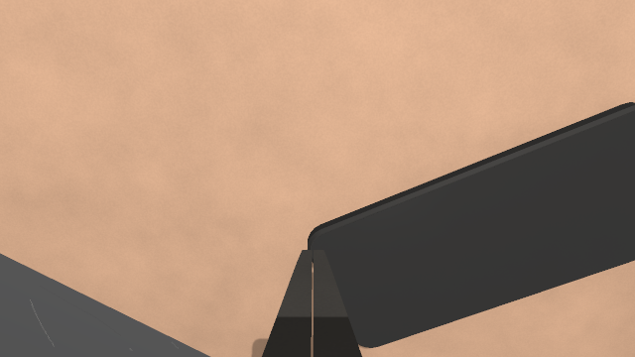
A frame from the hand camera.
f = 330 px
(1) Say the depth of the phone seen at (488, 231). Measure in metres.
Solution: 0.150 m
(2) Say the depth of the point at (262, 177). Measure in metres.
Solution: 0.149 m
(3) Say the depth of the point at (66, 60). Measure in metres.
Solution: 0.132 m
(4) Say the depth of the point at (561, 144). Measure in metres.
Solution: 0.137 m
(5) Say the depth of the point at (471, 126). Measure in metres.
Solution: 0.142 m
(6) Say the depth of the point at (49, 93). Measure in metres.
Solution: 0.136 m
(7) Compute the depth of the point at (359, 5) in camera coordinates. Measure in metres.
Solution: 0.126 m
